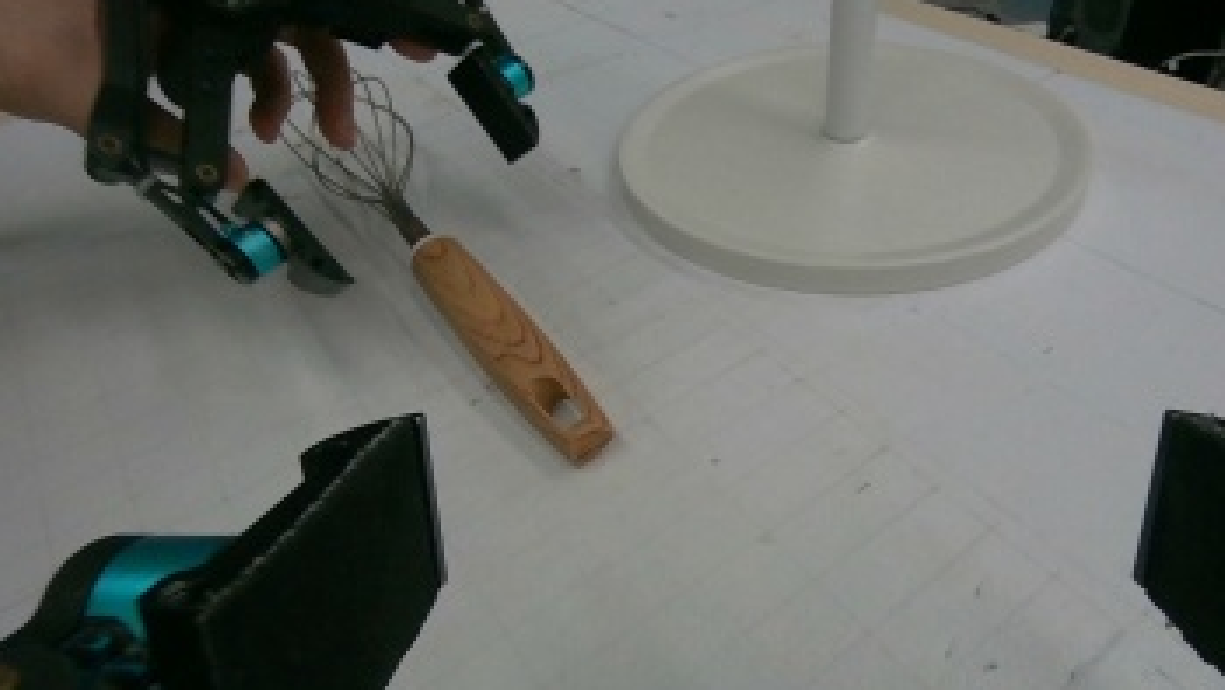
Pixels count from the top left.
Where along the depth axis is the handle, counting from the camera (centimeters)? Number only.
25.0
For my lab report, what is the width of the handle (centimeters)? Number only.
2.1
